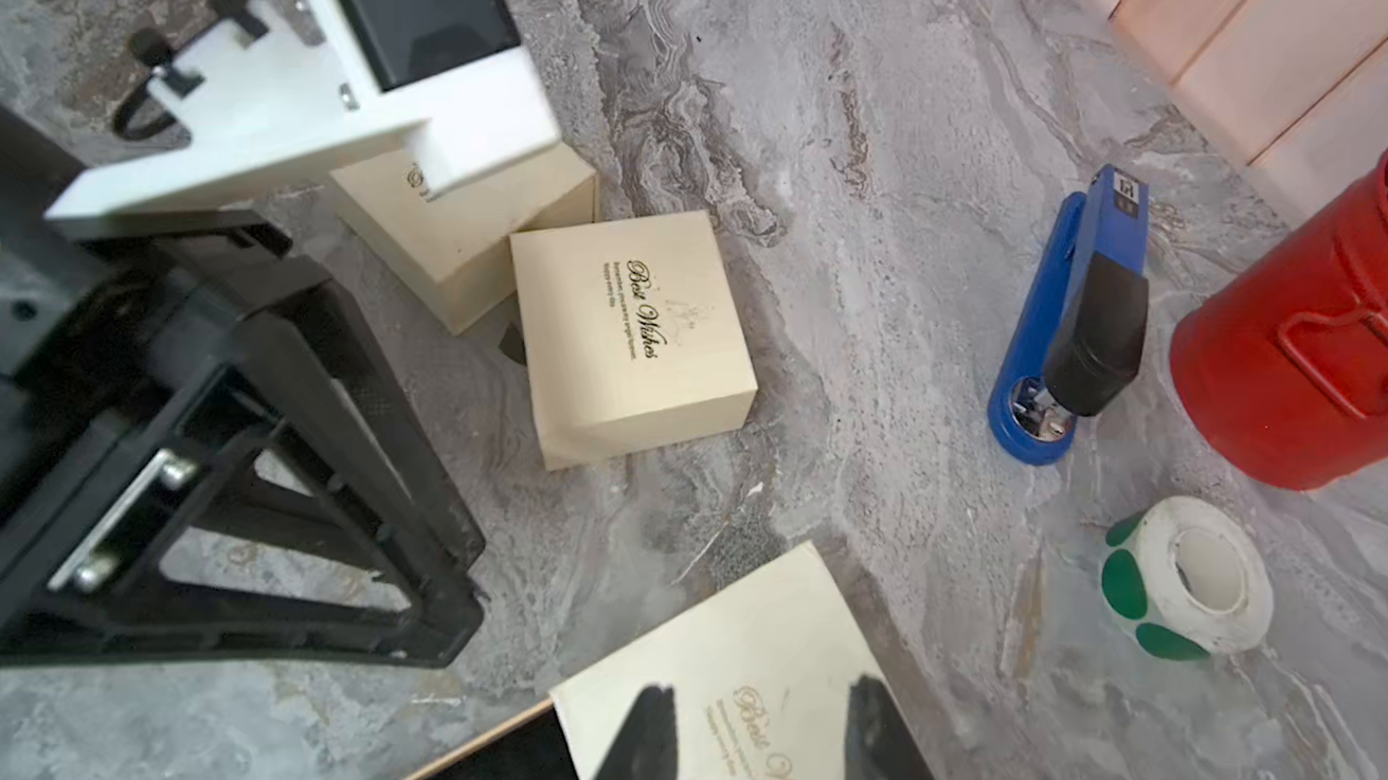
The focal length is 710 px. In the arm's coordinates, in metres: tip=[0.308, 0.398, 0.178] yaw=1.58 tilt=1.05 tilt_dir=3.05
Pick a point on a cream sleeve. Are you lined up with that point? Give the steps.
Cream sleeve: at (760, 750)
Where the gripper would land if lowered vertically: (692, 774)
Offset right in the image ~ 0.019 m
Offset up in the image ~ 0.006 m
Image right, in the arm's axes = (cos(yaw), sin(yaw)) = (cos(1.58), sin(1.58)) = (-0.009, 1.000)
Image up, in the arm's axes = (-sin(yaw), cos(yaw)) = (-1.000, -0.009)
Move = offset right * image right + offset up * image up = 0.019 * (-0.009, 1.000) + 0.006 * (-1.000, -0.009) = (-0.006, 0.019) m
Target = tip + move = (0.308, 0.398) + (-0.006, 0.019) = (0.302, 0.417) m
Length of the move = sqrt((-0.006)**2 + 0.019**2) = 0.01992 m
Lined up (within 0.02 m)? 0.01992 < 0.02, so yes
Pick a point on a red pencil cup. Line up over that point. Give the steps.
Red pencil cup: at (1355, 342)
Where the gripper would land if lowered vertically: (692, 774)
Offset right in the image ~ 0.233 m
Offset up in the image ~ 0.129 m
Image right, in the arm's axes = (cos(yaw), sin(yaw)) = (cos(1.58), sin(1.58)) = (-0.009, 1.000)
Image up, in the arm's axes = (-sin(yaw), cos(yaw)) = (-1.000, -0.009)
Move = offset right * image right + offset up * image up = 0.233 * (-0.009, 1.000) + 0.129 * (-1.000, -0.009) = (-0.131, 0.232) m
Target = tip + move = (0.308, 0.398) + (-0.131, 0.232) = (0.177, 0.630) m
Length of the move = sqrt((-0.131)**2 + 0.232**2) = 0.266 m
Lined up before moving (within 0.02 m)? 0.266 >= 0.02, so no
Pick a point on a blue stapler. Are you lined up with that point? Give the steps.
Blue stapler: at (1076, 332)
Where the gripper would land if lowered vertically: (692, 774)
Offset right in the image ~ 0.137 m
Offset up in the image ~ 0.138 m
Image right, in the arm's axes = (cos(yaw), sin(yaw)) = (cos(1.58), sin(1.58)) = (-0.009, 1.000)
Image up, in the arm's axes = (-sin(yaw), cos(yaw)) = (-1.000, -0.009)
Move = offset right * image right + offset up * image up = 0.137 * (-0.009, 1.000) + 0.138 * (-1.000, -0.009) = (-0.139, 0.136) m
Target = tip + move = (0.308, 0.398) + (-0.139, 0.136) = (0.169, 0.534) m
Length of the move = sqrt((-0.139)**2 + 0.136**2) = 0.194 m
Lined up (within 0.02 m)? 0.194 >= 0.02, so no
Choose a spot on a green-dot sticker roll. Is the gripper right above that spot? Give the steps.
Green-dot sticker roll: at (1189, 573)
Where the gripper would land if lowered vertically: (692, 774)
Offset right in the image ~ 0.187 m
Offset up in the image ~ 0.064 m
Image right, in the arm's axes = (cos(yaw), sin(yaw)) = (cos(1.58), sin(1.58)) = (-0.009, 1.000)
Image up, in the arm's axes = (-sin(yaw), cos(yaw)) = (-1.000, -0.009)
Move = offset right * image right + offset up * image up = 0.187 * (-0.009, 1.000) + 0.064 * (-1.000, -0.009) = (-0.066, 0.186) m
Target = tip + move = (0.308, 0.398) + (-0.066, 0.186) = (0.242, 0.584) m
Length of the move = sqrt((-0.066)**2 + 0.186**2) = 0.197 m
Lined up (within 0.02 m)? 0.197 >= 0.02, so no
